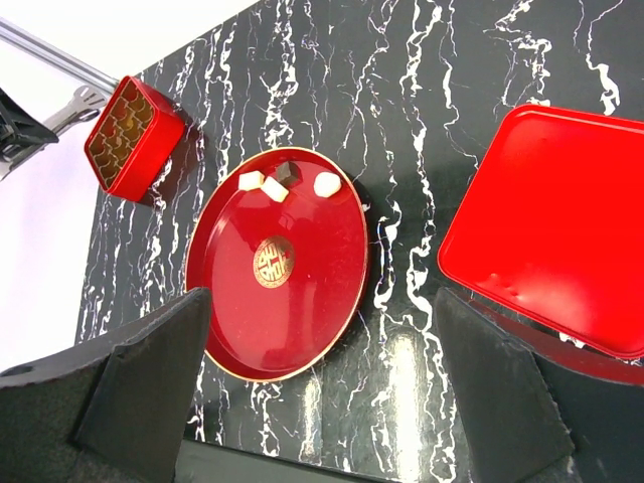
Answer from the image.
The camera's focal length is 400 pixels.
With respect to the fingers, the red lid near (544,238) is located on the right.
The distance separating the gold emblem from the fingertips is 14.9 inches.
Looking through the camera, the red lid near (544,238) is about 14.0 inches away.
